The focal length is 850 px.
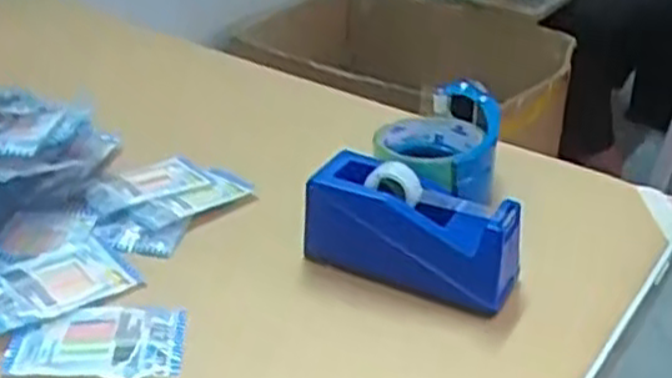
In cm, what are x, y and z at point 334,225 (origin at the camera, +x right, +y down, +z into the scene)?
(-0.1, 2.6, 60.4)

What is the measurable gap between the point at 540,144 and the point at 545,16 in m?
0.235

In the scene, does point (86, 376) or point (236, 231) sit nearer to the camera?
point (86, 376)

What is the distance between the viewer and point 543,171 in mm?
780

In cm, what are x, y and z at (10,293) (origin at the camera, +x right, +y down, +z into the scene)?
(-21.2, 6.9, 56.1)

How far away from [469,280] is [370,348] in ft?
0.272

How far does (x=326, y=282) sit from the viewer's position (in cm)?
61.3

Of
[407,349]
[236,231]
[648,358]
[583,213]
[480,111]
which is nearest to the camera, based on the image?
[407,349]

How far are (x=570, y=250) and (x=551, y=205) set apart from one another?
6.3 centimetres

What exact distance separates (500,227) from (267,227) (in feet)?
0.634

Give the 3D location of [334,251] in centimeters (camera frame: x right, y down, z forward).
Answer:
(-0.1, 4.5, 61.4)

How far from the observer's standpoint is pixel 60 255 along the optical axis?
1.983 ft

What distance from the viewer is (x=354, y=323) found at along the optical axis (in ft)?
1.917

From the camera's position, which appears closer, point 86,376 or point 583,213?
point 86,376

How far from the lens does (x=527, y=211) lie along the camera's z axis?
0.809 m

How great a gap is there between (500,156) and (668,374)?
1.011 m

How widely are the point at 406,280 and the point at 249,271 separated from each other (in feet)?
0.379

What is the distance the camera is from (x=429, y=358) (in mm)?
568

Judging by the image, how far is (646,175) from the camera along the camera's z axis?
2.029 m

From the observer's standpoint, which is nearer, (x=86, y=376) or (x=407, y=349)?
(x=86, y=376)

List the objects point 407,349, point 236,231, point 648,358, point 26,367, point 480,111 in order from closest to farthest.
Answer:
point 26,367, point 407,349, point 236,231, point 480,111, point 648,358

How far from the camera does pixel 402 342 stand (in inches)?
22.49

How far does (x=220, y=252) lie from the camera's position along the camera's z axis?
63.2cm
